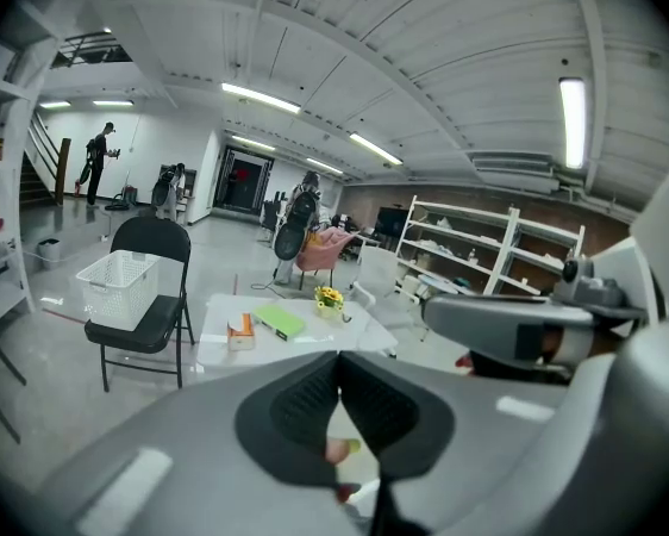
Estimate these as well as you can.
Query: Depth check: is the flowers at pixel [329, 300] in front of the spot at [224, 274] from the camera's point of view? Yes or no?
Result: Yes
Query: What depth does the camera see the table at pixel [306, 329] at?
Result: 0.9 metres
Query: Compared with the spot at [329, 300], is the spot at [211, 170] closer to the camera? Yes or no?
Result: No
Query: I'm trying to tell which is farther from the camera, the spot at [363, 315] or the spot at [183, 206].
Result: The spot at [183, 206]
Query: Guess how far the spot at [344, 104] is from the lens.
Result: 2.3 metres
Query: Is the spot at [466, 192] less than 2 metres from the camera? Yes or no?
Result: No
